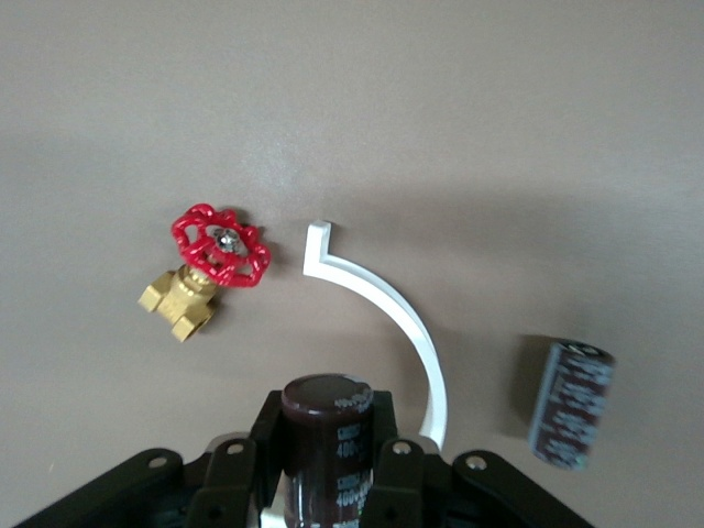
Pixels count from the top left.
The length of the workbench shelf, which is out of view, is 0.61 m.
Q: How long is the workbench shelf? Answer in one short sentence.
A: The workbench shelf is 0.61 m long.
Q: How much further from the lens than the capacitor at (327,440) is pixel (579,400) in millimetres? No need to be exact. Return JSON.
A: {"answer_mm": 84}
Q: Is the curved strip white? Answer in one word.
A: Yes
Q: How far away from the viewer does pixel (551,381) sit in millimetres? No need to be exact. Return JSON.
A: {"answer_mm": 222}
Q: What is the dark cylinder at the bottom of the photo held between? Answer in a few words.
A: The black gripper's fingers
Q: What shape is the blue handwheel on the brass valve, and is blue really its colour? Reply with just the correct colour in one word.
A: Red
